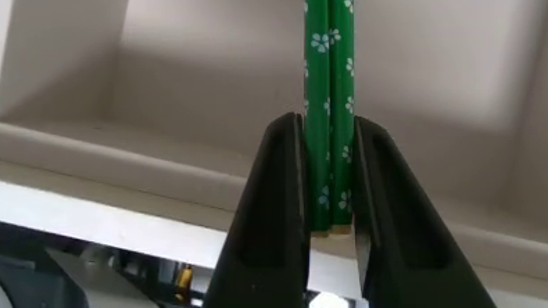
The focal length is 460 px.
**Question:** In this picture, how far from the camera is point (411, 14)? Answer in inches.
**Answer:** ~14 inches

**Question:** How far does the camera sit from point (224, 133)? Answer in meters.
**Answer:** ~0.38 meters

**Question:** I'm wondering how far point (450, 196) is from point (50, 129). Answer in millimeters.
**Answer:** ~301 millimeters

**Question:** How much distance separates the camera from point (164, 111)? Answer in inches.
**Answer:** ~15 inches

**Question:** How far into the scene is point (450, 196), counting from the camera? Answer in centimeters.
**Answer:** ~37 centimeters

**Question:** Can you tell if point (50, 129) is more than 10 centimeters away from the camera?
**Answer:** yes

